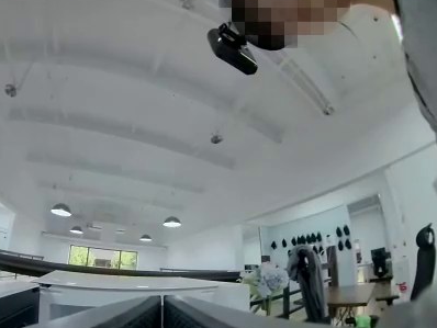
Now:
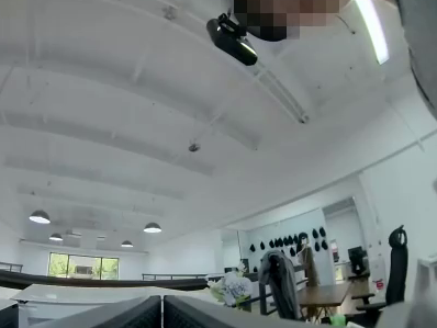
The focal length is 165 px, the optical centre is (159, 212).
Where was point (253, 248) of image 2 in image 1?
[274, 245]
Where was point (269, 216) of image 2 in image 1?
[292, 212]
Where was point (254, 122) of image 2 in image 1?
[277, 113]
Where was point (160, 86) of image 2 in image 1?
[181, 77]
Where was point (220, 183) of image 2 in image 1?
[242, 177]
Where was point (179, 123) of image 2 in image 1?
[200, 115]
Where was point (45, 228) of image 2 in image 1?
[66, 221]
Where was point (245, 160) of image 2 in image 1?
[268, 153]
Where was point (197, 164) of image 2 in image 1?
[218, 157]
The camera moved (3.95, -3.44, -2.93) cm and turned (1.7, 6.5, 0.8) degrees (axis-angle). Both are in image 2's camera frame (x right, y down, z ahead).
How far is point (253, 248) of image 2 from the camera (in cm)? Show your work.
In image 1: (274, 245)
Lens distortion: too large to triangulate
Depth ≈ 514.7 cm
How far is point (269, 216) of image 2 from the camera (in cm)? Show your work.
In image 1: (292, 212)
Lens distortion: too large to triangulate
Depth ≈ 424.5 cm
